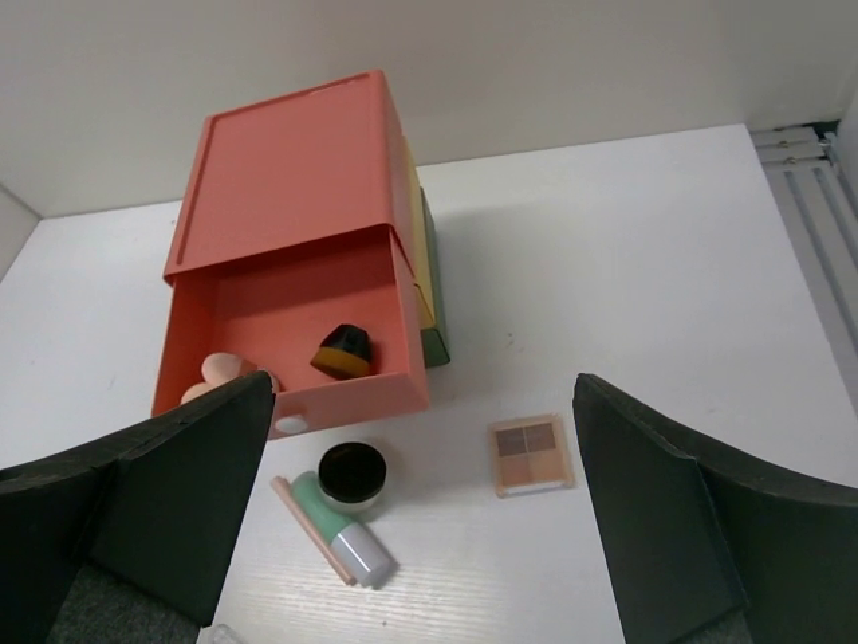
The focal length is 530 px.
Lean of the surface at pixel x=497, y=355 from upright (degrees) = 90
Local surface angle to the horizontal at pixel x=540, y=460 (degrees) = 0
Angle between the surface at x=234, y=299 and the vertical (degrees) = 73
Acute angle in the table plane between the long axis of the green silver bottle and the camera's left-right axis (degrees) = 44
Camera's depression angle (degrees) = 54
